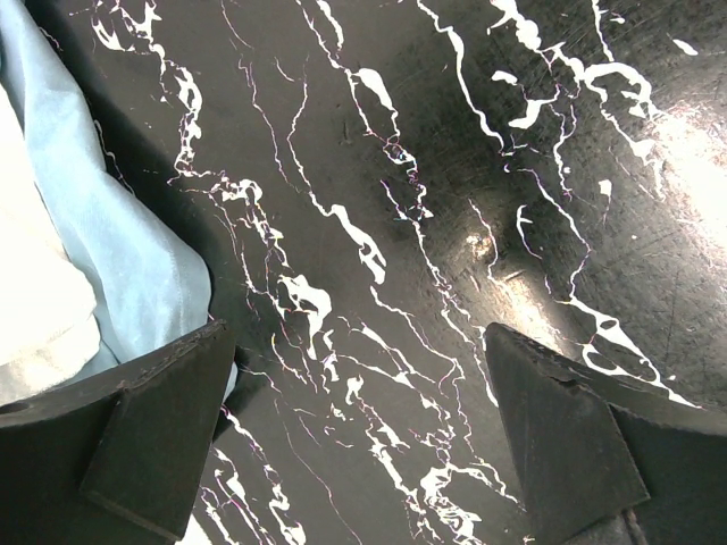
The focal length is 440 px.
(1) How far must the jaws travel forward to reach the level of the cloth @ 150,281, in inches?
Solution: 4.3 in
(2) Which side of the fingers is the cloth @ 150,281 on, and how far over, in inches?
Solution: left by 5.7 in
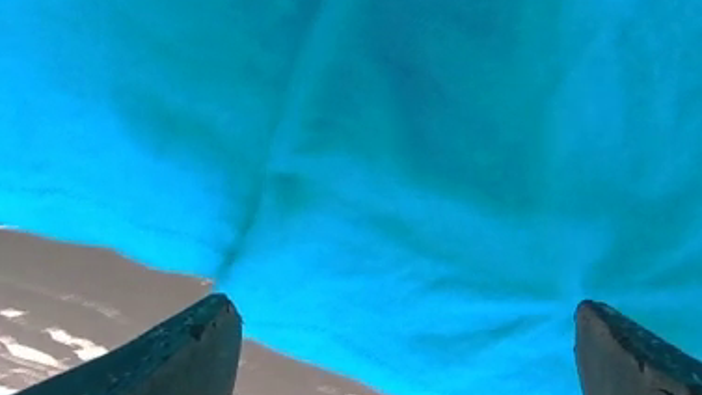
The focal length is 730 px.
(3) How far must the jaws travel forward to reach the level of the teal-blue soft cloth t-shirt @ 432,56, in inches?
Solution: 0.5 in
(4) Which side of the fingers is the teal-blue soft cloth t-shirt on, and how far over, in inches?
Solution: right by 0.2 in
